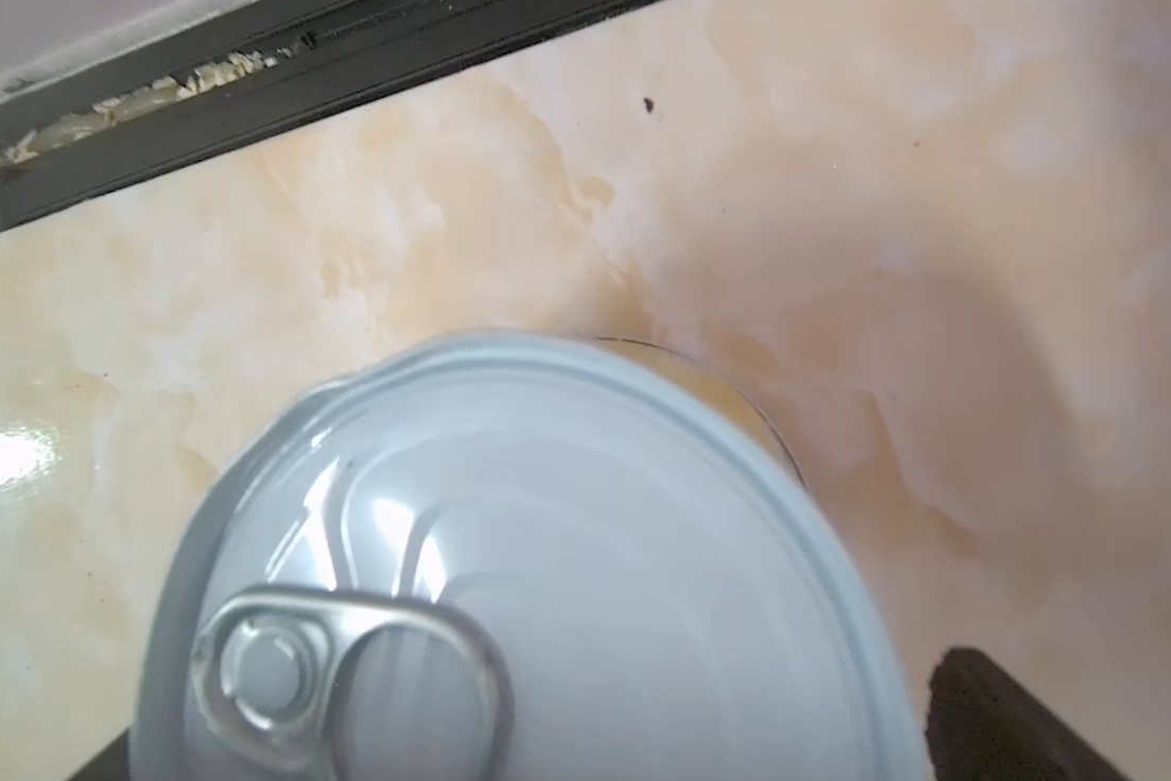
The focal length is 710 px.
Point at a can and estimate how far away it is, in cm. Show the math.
Pixel: (523, 708)
Edge pixels: (149, 646), (891, 646)
Apparent span = 891 − 149 = 742 px
True span ≈ 7.4 cm
Depth = focal length × true span / apparent span = 710 × 7.4 / 742 = 7.1 cm
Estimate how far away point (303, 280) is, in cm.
14.0
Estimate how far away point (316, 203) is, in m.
0.140
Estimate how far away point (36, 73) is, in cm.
21.2
